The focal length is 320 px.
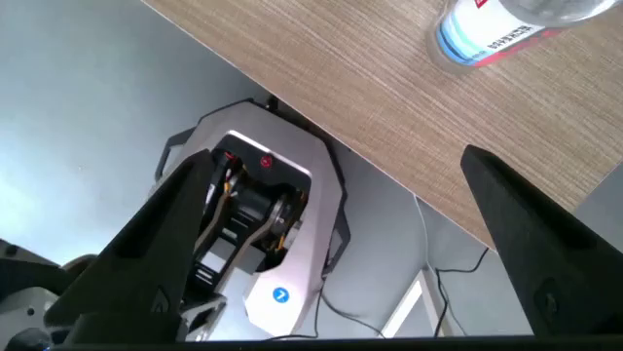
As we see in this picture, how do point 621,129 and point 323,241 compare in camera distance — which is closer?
point 621,129

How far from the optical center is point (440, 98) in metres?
0.29

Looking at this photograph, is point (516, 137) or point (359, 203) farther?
point (359, 203)

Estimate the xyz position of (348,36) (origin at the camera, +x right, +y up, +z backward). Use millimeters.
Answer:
(35, 126, -291)

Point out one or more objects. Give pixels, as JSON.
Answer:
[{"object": "water bottle", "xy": [496, 23]}]

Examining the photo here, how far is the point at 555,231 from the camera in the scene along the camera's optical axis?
0.268 ft

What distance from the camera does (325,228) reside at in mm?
799

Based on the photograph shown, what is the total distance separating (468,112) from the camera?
28.4 centimetres

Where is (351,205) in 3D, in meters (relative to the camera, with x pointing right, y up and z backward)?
(0.130, -0.098, -1.005)

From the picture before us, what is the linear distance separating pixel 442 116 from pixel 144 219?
269mm

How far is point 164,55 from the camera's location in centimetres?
105.3

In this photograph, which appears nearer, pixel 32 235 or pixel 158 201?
pixel 158 201

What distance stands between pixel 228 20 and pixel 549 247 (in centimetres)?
31.3

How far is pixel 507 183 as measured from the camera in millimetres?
99

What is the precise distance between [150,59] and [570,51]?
1.14m

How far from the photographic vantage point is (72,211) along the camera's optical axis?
1.26 meters

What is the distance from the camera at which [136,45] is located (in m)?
1.07

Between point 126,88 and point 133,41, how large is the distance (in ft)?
0.53
